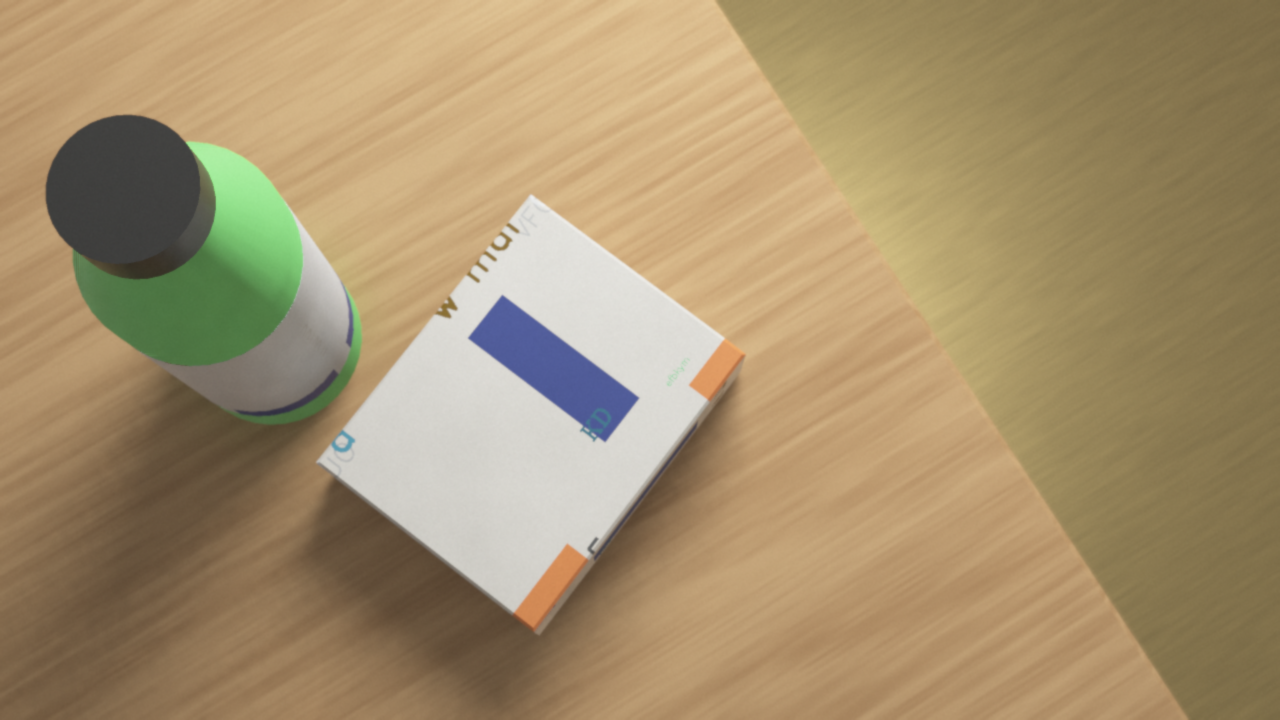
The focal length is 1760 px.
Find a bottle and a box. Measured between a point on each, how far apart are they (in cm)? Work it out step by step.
Bottle: pixel (203, 269), depth ≈ 36.0 cm
Box: pixel (533, 413), depth ≈ 45.5 cm
Offset in the image plane ≈ 7.0 cm
Depth offset = 45.5 - 36.0 = 9.5 cm
Straight-line distance = sqrt(offset in the image plane^2 + depth offset^2) = sqrt(7.0^2 + 9.5^2) = 11.8 cm
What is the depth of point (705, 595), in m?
0.47
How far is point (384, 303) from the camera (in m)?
0.49
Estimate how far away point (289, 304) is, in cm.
39.6
